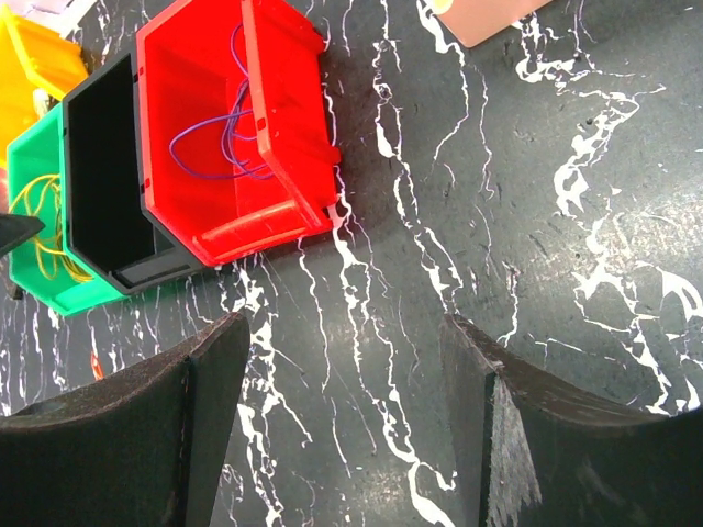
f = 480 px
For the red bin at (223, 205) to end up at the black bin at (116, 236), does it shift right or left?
Left.
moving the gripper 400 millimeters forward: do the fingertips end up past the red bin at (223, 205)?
Yes.
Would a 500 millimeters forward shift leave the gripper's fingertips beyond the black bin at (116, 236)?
Yes.
